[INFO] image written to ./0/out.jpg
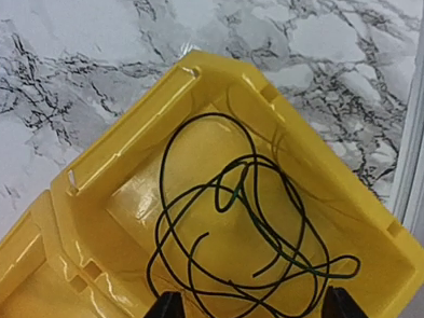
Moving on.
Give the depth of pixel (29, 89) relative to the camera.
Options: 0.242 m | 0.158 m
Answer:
0.242 m
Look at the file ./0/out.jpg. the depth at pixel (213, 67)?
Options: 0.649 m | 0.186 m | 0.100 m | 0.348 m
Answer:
0.186 m
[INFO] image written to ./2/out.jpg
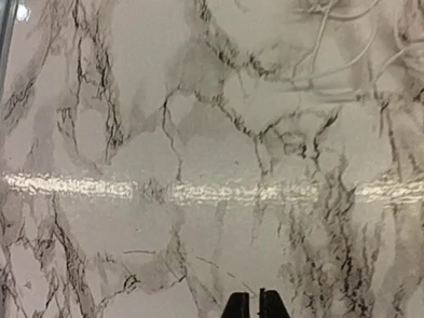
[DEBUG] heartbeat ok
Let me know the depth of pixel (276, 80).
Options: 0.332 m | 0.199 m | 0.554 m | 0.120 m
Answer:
0.199 m
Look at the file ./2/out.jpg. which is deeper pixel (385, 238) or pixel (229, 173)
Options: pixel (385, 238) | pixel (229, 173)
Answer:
pixel (229, 173)
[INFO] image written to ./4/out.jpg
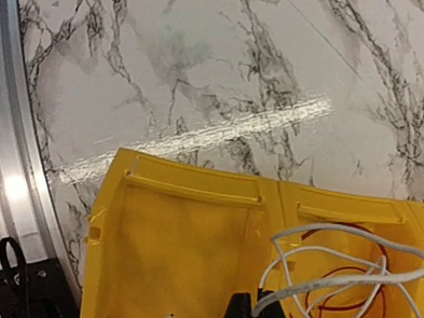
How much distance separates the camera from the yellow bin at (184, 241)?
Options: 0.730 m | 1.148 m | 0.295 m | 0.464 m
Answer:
0.295 m
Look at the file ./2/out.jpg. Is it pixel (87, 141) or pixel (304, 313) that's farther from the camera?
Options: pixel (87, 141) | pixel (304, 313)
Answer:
pixel (87, 141)
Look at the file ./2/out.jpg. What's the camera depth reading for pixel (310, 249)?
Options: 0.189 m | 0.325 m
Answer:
0.189 m
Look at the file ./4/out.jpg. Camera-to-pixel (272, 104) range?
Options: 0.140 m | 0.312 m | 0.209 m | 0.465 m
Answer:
0.312 m
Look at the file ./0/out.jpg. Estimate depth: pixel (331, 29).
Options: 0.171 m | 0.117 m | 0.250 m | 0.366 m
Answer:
0.250 m
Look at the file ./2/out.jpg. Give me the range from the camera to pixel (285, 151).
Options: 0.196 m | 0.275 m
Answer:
0.196 m
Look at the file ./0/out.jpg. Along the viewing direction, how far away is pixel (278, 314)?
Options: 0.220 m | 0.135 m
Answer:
0.220 m
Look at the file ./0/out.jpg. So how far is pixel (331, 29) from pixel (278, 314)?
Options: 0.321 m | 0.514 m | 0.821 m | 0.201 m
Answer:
0.201 m
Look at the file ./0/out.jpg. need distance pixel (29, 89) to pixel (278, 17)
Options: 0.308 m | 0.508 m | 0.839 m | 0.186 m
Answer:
0.186 m
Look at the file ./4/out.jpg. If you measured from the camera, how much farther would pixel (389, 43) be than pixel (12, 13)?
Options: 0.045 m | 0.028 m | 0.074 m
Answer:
0.045 m
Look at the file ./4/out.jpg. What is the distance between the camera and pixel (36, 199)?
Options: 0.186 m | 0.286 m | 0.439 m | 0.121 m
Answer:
0.286 m
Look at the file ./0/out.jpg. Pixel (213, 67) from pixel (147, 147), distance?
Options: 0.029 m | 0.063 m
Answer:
0.063 m
